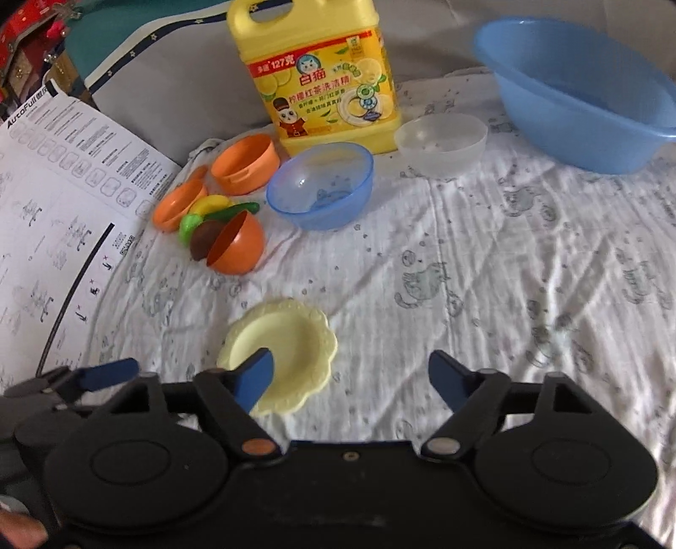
Question: Depth reading at the spot at (321, 39) in millimetres?
Answer: The depth is 233 mm.

Question: Determine whether the spot at (321, 423) is positioned at a distance of less than 80 mm from the camera.
Answer: no

Question: Determine whether the spot at (557, 311) or the spot at (603, 200) is closer to the camera.
Answer: The spot at (557, 311) is the nearer one.

Question: From the camera's point of view, which is nearer: the spot at (175, 318) or the spot at (542, 312)?
Answer: the spot at (542, 312)

